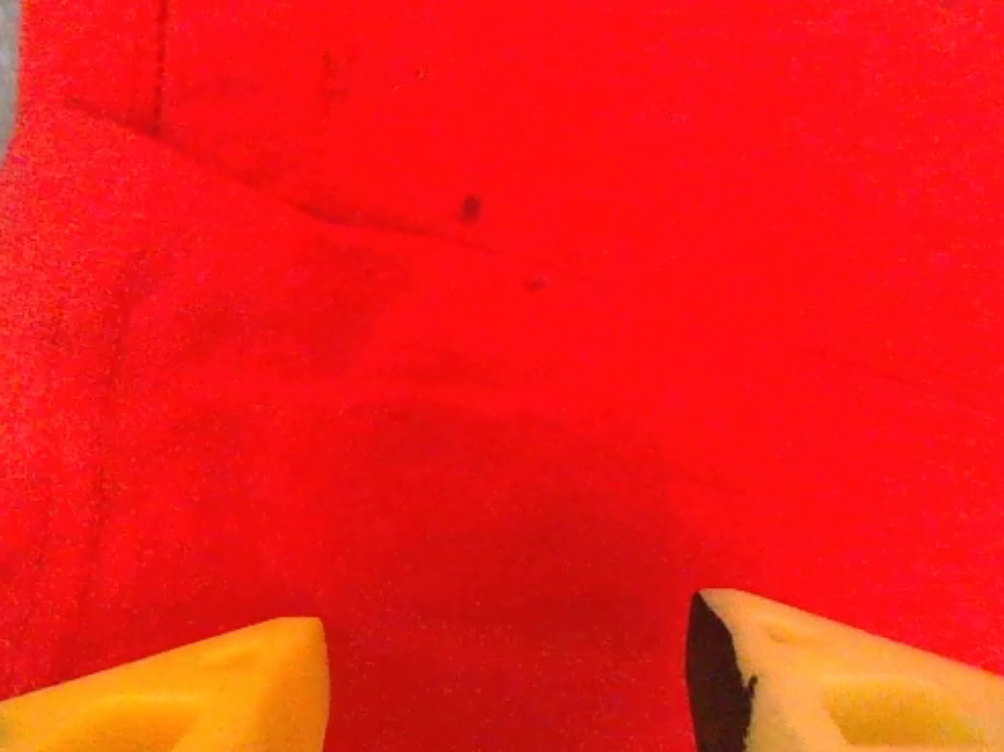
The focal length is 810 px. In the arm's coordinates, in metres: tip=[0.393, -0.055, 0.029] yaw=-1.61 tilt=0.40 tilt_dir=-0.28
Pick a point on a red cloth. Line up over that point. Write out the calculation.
Red cloth: at (508, 248)
Going straight down, the gripper lands at: (497, 597)
Offset right in the image ~ 0.002 m
Offset up in the image ~ 0.045 m
Image right, in the arm's axes = (cos(yaw), sin(yaw)) = (cos(-1.61), sin(-1.61)) = (-0.039, -0.999)
Image up, in the arm's axes = (-sin(yaw), cos(yaw)) = (0.999, -0.039)
Move = offset right * image right + offset up * image up = 0.002 * (-0.039, -0.999) + 0.045 * (0.999, -0.039) = (0.045, -0.004) m
Target = tip + move = (0.393, -0.055) + (0.045, -0.004) = (0.438, -0.059) m
Distance to move = sqrt(0.045**2 + (-0.004)**2) = 0.045 m
Lined up already (within 0.02 m)? 0.045 >= 0.02, so no
